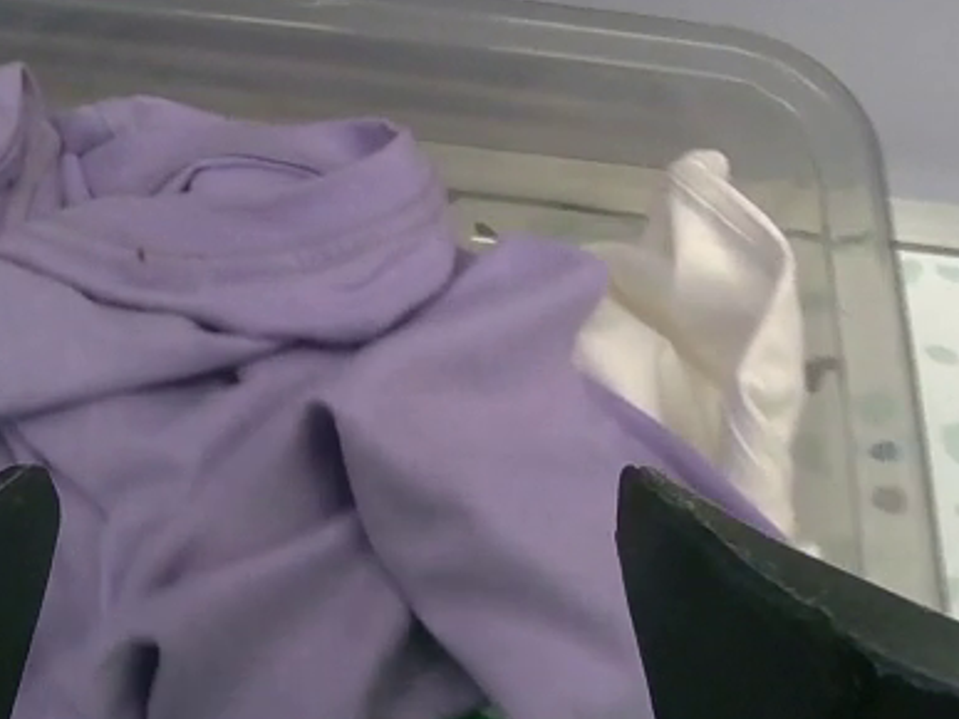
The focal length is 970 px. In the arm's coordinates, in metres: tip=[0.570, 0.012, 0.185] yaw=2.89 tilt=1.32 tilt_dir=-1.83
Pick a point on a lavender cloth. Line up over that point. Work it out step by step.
Lavender cloth: at (333, 454)
Going straight down, the gripper lands at: (339, 581)
Error right in the picture: about -0.002 m
Error up in the picture: about 0.026 m
Picture right, in the arm's axes = (cos(yaw), sin(yaw)) = (cos(2.89), sin(2.89)) = (-0.969, 0.249)
Picture up, in the arm's axes = (-sin(yaw), cos(yaw)) = (-0.249, -0.969)
Move = error right * picture right + error up * picture up = -0.002 * (-0.969, 0.249) + 0.026 * (-0.249, -0.969) = (-0.005, -0.026) m
New position = tip + move = (0.570, 0.012) + (-0.005, -0.026) = (0.565, -0.014) m
Length of the move = sqrt((-0.005)^2 + (-0.026)^2) = 0.026 m
Lined up already (within 0.02 m)? 0.026 >= 0.02, so no
